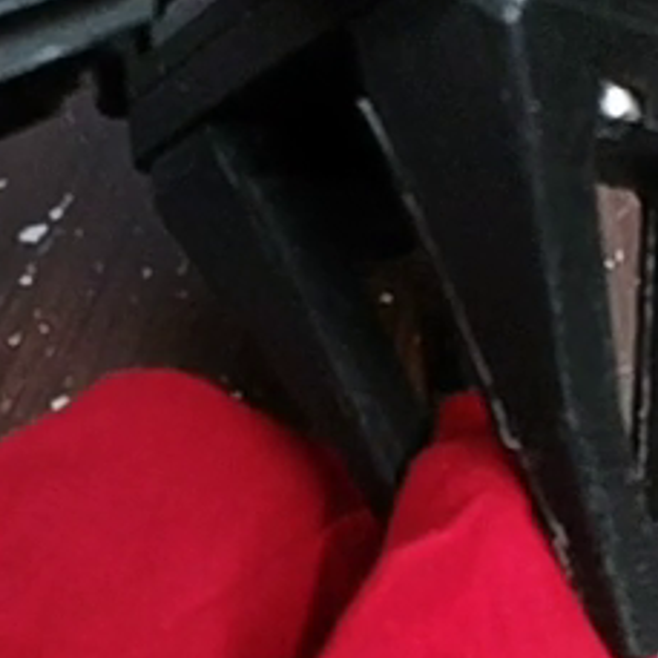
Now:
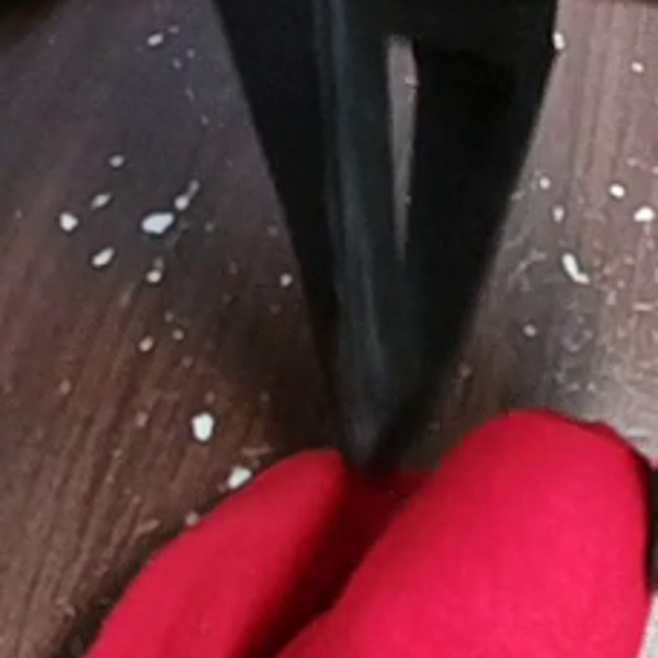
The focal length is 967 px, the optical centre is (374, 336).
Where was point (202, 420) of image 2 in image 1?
[59, 402]
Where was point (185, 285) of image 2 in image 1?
[53, 285]
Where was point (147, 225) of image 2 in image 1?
[23, 236]
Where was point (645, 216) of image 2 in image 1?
hidden
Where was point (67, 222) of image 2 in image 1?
out of view
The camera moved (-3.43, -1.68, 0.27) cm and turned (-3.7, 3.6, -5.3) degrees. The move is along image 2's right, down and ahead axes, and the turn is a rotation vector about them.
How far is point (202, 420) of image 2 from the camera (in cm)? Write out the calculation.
Same point in image 1: (59, 402)
Lens distortion: too large to triangulate
Estimated depth ≈ 14.4 cm
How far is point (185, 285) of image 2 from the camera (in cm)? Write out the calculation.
Same point in image 1: (53, 285)
Lens distortion: too large to triangulate
Estimated depth ≈ 15.7 cm
